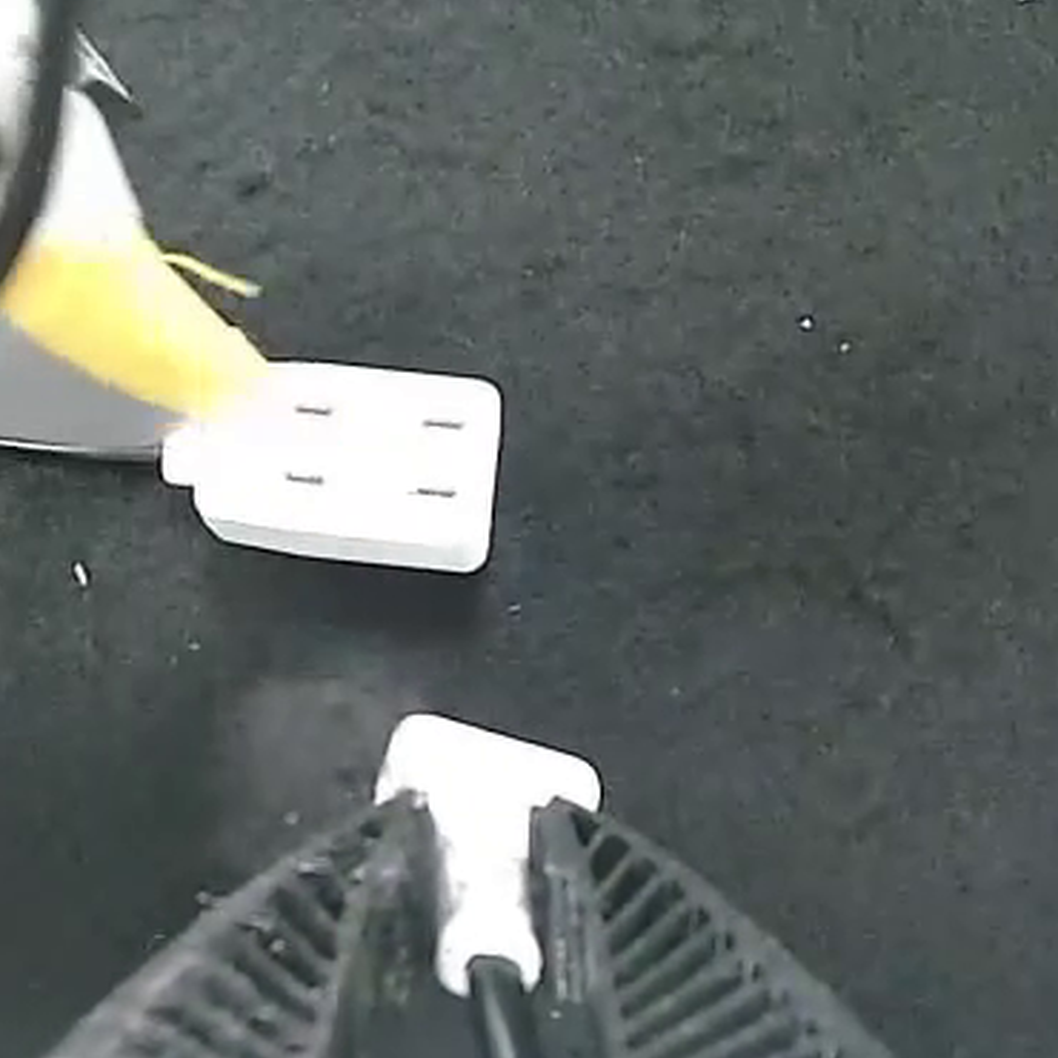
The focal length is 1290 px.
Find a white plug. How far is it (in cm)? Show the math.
Location: (341, 461)
Opposite edges: (321, 555), (340, 367)
Apparent span = sqrt((340 - 321)^2 + (555 - 367)^2) = 189 px
Actual span: about 3.1 cm
Depth = focal length * actual span / apparent span = 1290 * 3.1 / 189 = 21.2 cm
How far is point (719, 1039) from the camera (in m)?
0.095
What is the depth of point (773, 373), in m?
0.246
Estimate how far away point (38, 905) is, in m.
0.214
